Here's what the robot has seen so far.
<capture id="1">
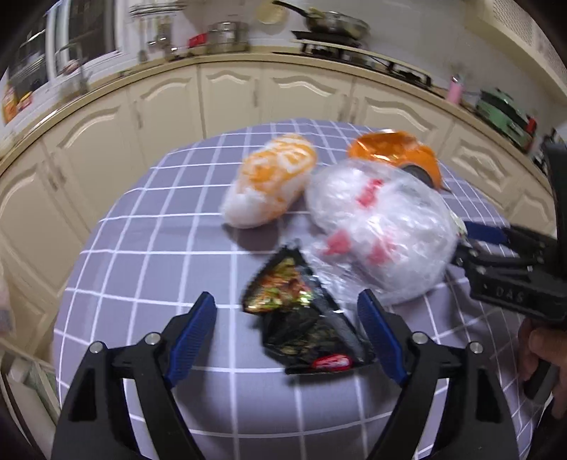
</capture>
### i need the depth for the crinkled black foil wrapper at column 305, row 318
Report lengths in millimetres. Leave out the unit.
98

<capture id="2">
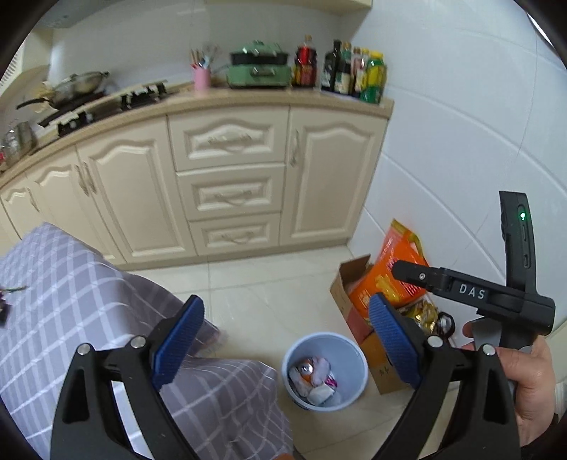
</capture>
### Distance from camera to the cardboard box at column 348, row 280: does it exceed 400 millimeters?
yes

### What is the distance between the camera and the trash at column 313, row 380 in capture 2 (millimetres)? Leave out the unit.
671

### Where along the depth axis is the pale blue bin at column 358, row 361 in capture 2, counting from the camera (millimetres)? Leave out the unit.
571

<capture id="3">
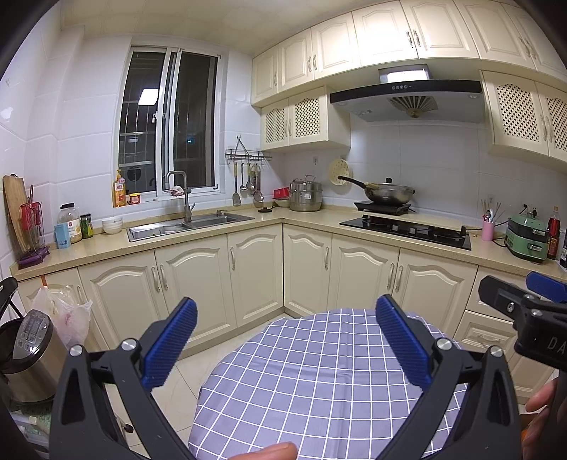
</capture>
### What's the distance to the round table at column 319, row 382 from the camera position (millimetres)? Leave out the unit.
331

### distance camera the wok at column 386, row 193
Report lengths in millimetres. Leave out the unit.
1164

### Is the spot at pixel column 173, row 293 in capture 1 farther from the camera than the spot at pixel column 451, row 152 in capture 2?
no

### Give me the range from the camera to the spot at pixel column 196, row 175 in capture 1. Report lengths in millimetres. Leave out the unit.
205

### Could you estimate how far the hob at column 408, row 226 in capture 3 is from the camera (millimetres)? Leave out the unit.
1026

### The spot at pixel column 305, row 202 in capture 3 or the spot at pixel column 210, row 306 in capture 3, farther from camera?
spot at pixel column 305, row 202 in capture 3

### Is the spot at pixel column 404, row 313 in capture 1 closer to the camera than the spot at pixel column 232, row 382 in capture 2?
yes

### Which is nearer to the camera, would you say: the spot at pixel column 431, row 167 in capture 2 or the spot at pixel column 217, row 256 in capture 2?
spot at pixel column 431, row 167 in capture 2

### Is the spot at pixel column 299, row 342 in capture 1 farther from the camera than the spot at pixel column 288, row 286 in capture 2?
no

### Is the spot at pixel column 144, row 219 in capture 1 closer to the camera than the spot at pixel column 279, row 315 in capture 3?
yes

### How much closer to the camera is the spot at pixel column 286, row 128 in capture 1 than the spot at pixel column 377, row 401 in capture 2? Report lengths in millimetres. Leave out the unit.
354

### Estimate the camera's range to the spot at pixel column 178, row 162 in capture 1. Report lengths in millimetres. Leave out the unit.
221

